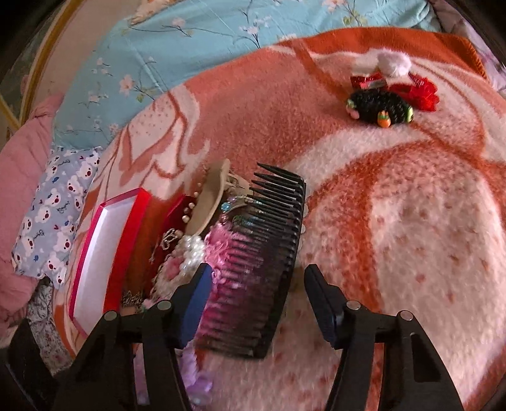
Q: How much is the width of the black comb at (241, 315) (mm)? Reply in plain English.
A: Something like 43 millimetres.
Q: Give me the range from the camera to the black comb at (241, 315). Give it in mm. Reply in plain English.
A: 104 millimetres from the camera.
